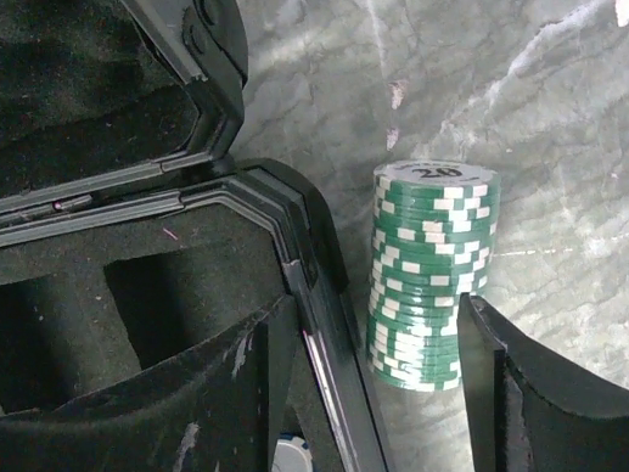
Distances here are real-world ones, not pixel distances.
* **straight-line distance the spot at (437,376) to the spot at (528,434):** 4.2 in
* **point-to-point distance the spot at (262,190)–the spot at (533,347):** 3.2 in
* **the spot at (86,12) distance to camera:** 5.0 in
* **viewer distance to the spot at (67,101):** 5.8 in
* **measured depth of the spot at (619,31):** 6.1 in
